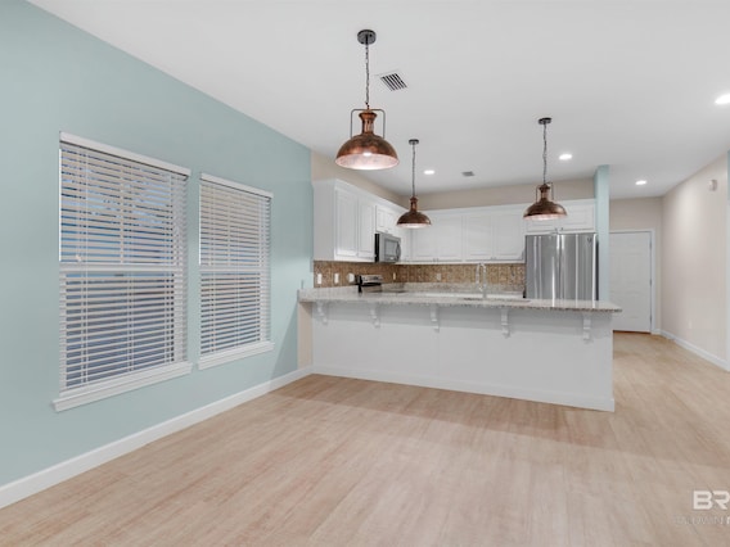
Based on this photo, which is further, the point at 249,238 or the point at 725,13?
the point at 249,238

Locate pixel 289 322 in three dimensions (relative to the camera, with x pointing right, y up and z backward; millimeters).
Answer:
(-863, -570, -4565)

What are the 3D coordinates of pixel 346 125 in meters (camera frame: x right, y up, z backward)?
(-0.19, 1.55, -4.13)

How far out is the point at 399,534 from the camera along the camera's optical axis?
1.91m

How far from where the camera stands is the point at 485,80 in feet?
10.3

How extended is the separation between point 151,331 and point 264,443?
1199 mm

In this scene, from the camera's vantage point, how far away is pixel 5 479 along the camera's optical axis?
85.5 inches

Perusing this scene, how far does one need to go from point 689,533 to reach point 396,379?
9.52 feet

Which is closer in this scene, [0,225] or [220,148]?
[0,225]

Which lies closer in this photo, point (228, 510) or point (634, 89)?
point (228, 510)

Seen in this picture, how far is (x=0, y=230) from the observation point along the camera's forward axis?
216 cm

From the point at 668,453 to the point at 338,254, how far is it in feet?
11.8

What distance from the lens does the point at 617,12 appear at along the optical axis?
2.31 m

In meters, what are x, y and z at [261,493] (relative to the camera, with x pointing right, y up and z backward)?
(-0.60, -1.27, -2.29)

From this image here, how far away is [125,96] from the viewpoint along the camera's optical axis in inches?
111

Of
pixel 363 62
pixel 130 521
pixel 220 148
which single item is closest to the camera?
pixel 130 521

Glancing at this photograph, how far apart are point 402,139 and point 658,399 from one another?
3.80 meters

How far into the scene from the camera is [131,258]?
285cm

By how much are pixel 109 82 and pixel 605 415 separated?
15.4 feet

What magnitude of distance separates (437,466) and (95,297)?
2510mm

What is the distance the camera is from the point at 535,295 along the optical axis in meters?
5.86

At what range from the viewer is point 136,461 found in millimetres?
2675

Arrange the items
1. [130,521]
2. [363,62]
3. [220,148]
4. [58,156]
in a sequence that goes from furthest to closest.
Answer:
[220,148] → [363,62] → [58,156] → [130,521]
